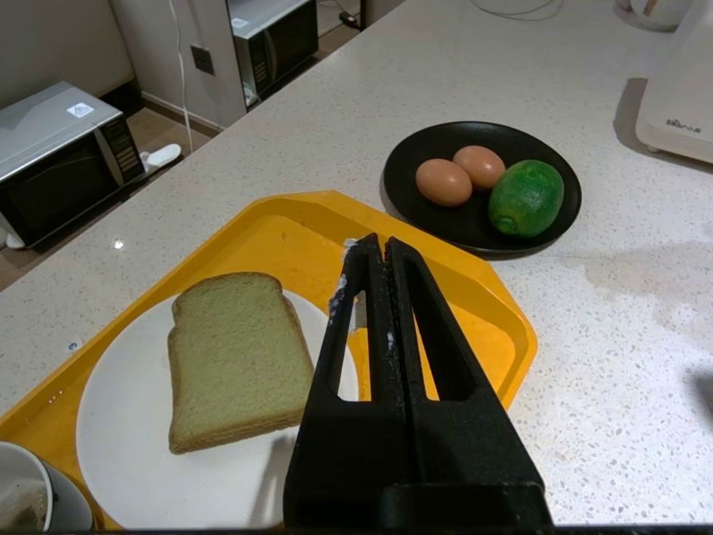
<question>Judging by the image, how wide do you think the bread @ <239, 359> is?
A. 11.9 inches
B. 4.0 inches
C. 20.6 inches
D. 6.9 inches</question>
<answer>B</answer>
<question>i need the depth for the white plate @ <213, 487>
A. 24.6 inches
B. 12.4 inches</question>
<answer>B</answer>
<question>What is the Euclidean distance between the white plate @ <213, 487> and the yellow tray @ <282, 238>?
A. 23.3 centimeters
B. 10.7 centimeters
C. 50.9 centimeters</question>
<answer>A</answer>
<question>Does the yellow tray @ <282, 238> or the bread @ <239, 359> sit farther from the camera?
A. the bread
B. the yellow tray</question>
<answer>B</answer>
